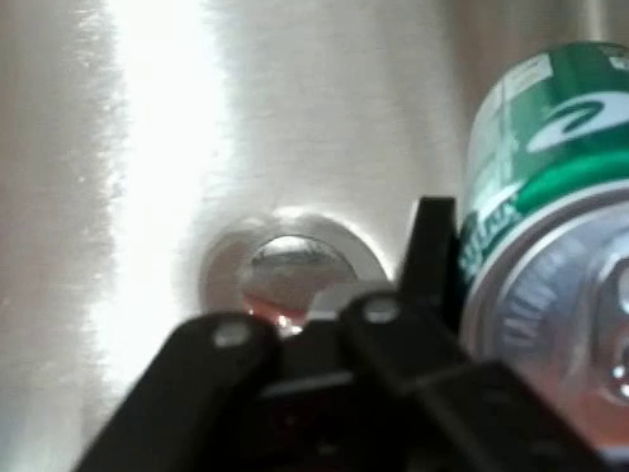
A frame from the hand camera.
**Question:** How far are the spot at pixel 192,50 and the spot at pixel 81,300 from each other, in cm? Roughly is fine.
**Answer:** 10 centimetres

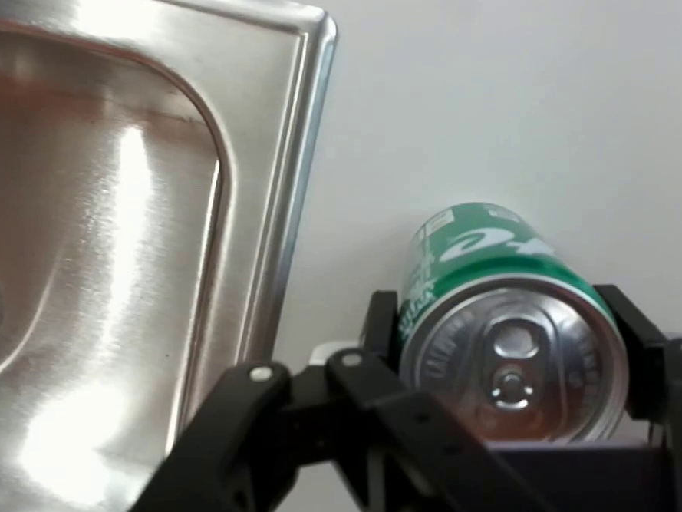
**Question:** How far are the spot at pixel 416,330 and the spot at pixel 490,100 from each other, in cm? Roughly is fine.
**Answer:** 12 centimetres

